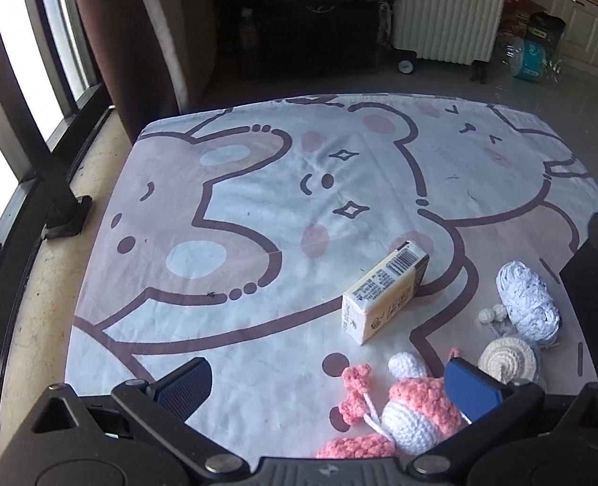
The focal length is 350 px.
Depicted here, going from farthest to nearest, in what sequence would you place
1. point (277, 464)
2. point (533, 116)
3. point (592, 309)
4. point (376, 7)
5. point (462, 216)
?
point (376, 7) → point (533, 116) → point (462, 216) → point (592, 309) → point (277, 464)

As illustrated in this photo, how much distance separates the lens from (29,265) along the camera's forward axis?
16.43 inches

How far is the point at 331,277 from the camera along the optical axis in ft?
1.020

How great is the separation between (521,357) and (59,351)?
1.527 feet

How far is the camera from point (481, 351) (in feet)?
0.838

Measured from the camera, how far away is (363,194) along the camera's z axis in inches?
14.84

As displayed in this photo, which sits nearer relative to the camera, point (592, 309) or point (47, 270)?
point (592, 309)

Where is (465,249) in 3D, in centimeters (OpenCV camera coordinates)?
(16.5, 0.4, 32.4)

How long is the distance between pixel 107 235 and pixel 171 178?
106mm

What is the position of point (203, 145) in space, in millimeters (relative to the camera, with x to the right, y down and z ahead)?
(-131, -134, 459)

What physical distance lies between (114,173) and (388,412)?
0.563 metres

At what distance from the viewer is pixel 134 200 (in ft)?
1.329

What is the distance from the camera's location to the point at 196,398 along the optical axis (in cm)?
11.5

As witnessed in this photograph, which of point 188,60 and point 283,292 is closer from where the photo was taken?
point 283,292

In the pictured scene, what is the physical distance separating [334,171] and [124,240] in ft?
0.825

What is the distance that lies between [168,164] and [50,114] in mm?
262

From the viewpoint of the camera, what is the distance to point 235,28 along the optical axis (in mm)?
913

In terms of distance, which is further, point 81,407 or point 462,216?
point 462,216

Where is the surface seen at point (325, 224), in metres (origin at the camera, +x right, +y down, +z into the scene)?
(0.026, -0.018, 0.352)

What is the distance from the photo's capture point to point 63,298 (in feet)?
1.261

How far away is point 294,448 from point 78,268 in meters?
0.373

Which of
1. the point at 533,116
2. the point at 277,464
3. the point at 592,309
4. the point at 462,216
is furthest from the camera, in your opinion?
the point at 533,116

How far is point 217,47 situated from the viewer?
3.064 ft
